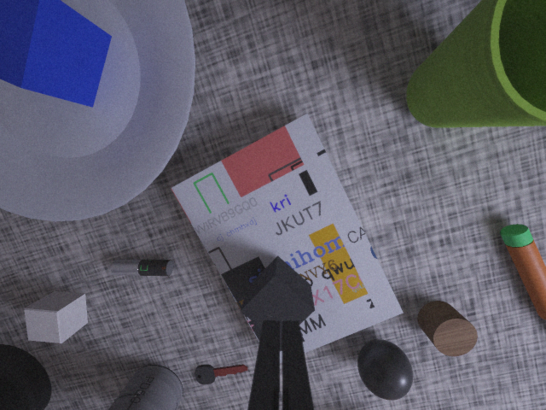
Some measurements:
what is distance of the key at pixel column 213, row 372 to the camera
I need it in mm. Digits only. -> 248
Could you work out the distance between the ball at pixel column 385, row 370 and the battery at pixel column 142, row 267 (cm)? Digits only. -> 21.5
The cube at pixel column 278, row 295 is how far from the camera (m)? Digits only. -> 0.170
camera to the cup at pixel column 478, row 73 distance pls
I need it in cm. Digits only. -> 11.2
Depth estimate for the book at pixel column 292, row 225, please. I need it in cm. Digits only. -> 19.8
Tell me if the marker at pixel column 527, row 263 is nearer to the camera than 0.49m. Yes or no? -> yes
